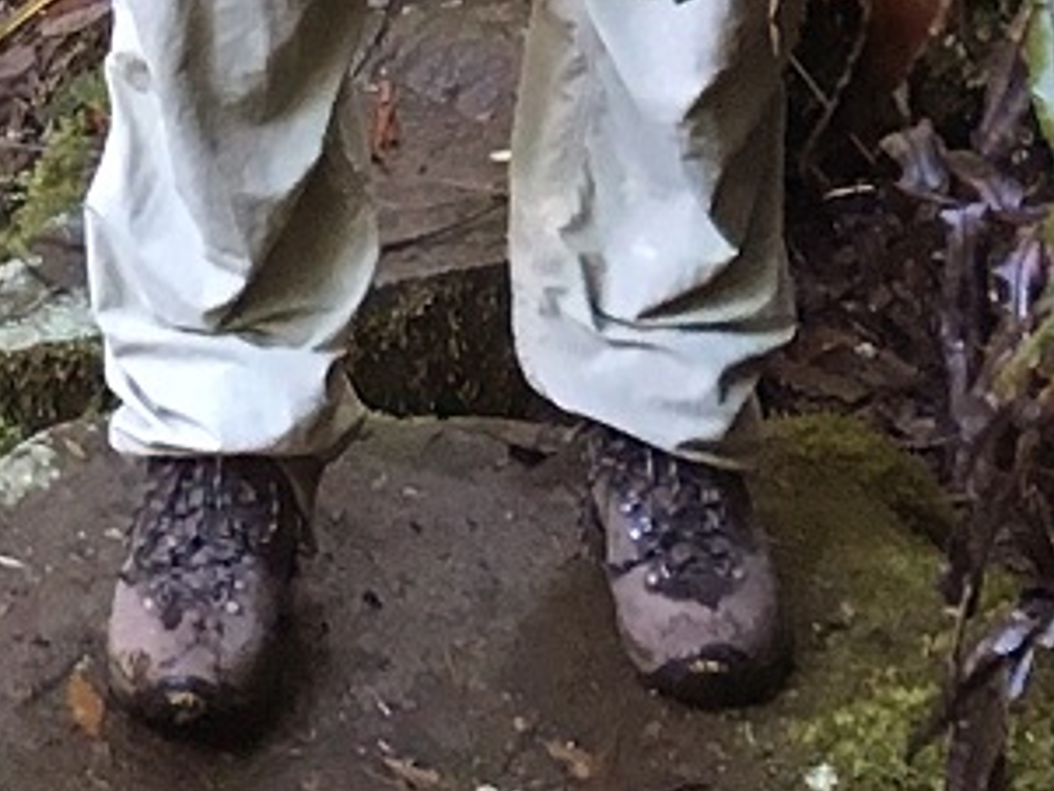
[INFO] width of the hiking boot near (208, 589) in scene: 0.10 m
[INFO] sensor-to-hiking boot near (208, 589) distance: 2.53 m
